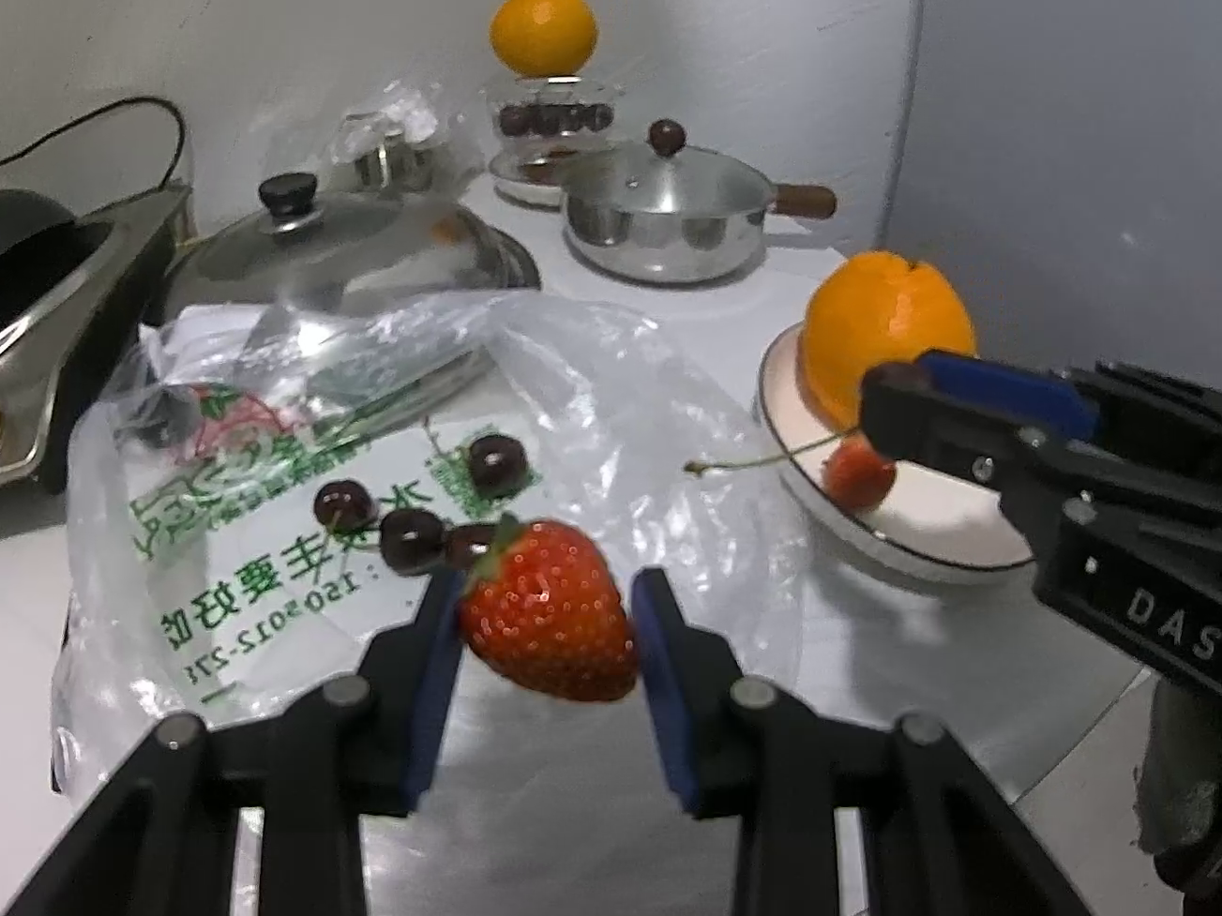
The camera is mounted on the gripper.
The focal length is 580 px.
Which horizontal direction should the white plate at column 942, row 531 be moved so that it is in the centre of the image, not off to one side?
left
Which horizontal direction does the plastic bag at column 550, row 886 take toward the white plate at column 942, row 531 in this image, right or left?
right
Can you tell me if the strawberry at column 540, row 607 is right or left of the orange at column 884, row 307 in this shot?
left
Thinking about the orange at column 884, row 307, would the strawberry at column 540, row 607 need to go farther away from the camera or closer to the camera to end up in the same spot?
farther
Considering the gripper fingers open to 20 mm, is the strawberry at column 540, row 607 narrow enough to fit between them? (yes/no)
no
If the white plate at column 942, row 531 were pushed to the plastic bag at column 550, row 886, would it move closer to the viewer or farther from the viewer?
closer
